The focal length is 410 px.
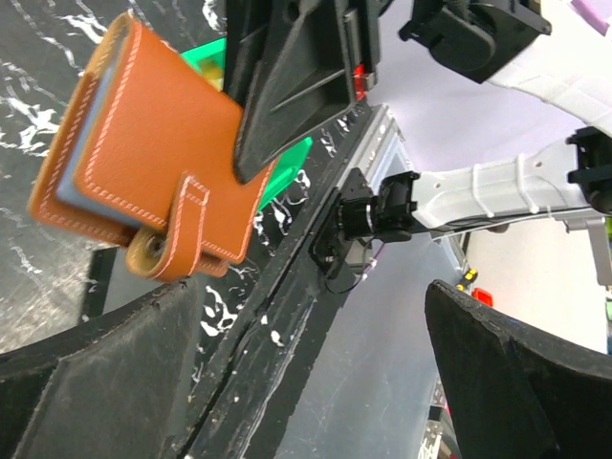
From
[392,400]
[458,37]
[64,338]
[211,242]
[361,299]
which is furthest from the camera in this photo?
[392,400]

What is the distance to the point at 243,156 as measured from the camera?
199 millimetres

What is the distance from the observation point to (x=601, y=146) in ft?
1.298

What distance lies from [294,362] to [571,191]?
0.386m

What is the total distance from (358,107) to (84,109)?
25.59 inches

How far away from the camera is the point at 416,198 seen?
0.547 metres

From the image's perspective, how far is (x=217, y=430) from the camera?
0.449 m

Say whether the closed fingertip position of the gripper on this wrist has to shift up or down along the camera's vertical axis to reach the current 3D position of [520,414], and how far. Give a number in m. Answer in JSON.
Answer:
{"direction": "down", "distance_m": 0.017}

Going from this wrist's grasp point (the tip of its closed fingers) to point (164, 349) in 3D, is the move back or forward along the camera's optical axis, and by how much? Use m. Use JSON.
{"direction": "back", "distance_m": 0.031}

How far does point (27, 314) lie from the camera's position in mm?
323

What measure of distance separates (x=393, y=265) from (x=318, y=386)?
0.292 m

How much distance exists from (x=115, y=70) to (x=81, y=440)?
0.386 feet

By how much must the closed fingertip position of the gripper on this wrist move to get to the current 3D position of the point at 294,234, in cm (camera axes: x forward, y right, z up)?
(42.7, -1.7, 1.2)

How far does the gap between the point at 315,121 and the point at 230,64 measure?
0.173 feet

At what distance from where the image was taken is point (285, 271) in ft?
1.833

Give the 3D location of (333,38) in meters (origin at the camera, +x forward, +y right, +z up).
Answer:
(0.206, 0.014, 0.095)

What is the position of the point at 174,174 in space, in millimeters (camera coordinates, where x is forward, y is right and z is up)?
(167, -53, 22)

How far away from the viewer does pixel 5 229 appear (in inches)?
12.54

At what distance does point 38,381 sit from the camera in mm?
65

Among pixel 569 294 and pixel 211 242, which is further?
pixel 569 294

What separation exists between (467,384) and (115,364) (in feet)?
0.282

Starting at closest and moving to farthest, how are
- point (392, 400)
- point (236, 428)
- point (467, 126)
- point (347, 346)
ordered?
point (236, 428), point (347, 346), point (392, 400), point (467, 126)

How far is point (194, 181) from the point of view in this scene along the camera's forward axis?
0.571 feet

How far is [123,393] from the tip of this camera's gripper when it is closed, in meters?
0.072

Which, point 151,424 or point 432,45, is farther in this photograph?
point 432,45

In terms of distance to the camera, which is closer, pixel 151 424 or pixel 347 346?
pixel 151 424

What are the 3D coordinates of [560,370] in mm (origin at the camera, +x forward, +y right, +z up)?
(67, 42, -23)
